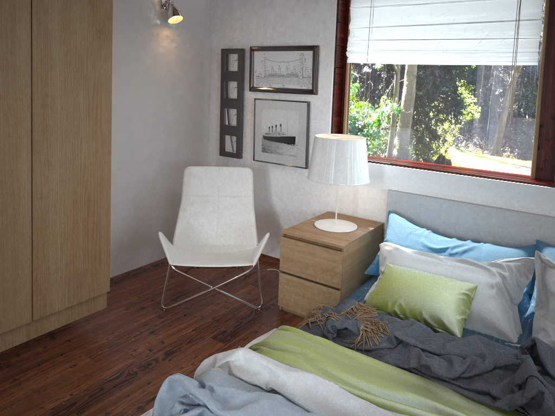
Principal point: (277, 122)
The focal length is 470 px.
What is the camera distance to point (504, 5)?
112 inches

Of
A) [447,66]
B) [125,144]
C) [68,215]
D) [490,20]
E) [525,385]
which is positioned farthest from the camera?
[125,144]

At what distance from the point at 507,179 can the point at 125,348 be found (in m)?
2.34

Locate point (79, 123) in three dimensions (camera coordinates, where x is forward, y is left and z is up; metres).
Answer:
(2.42, 1.01, -0.01)

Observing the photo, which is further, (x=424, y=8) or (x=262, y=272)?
(x=262, y=272)

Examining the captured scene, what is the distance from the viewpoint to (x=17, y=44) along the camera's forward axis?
214 centimetres

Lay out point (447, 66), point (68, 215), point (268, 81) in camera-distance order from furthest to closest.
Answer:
point (268, 81) > point (447, 66) > point (68, 215)

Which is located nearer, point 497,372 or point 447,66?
point 497,372

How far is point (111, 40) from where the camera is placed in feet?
8.33

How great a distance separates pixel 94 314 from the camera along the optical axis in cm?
284

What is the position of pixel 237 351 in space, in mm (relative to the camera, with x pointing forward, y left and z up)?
(1786, 152, -867)

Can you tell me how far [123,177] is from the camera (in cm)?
340

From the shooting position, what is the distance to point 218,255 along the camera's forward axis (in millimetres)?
3131

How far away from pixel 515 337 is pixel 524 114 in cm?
130

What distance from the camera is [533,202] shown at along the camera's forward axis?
2.70 metres

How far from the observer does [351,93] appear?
3.47 m

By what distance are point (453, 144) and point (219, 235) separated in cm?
171

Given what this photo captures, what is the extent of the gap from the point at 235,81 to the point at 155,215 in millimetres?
1233

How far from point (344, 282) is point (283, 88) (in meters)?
1.51

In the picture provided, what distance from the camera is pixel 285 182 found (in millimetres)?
3672

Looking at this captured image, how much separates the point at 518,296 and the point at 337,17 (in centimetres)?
206

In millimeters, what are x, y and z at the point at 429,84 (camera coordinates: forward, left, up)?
(3146, -1011, 253)

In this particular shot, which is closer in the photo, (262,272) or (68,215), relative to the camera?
(68,215)
